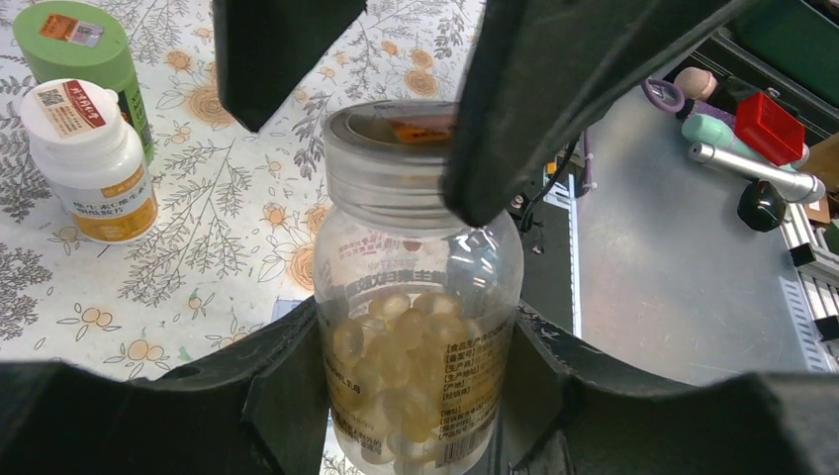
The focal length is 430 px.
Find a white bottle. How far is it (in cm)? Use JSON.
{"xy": [85, 147], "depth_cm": 21.0}
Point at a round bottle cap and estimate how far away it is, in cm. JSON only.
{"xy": [71, 118], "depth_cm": 20.9}
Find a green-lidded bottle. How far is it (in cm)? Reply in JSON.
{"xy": [71, 39], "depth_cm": 22.9}
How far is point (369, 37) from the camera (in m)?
0.485
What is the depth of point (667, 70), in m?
0.689
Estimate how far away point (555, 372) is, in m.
0.078
